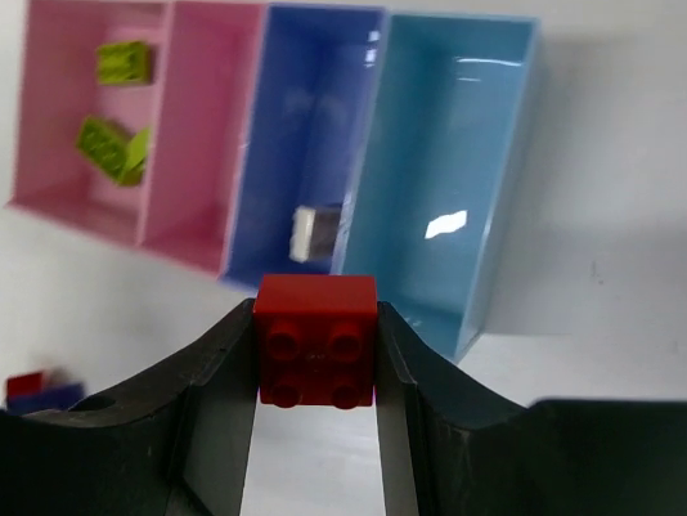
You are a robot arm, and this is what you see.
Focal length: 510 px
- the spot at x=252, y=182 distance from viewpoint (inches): 12.2
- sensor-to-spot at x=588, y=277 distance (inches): 11.3
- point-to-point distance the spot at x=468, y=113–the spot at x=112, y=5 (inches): 10.2
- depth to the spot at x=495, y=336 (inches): 12.3
